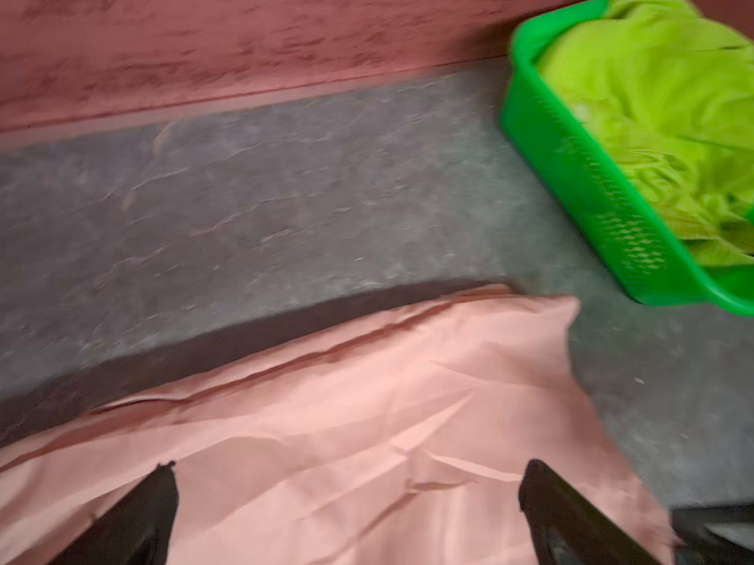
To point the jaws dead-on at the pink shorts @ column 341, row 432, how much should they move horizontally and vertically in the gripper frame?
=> 0.5 cm left, then 15.6 cm down.
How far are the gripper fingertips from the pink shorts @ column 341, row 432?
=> 22.1 cm.
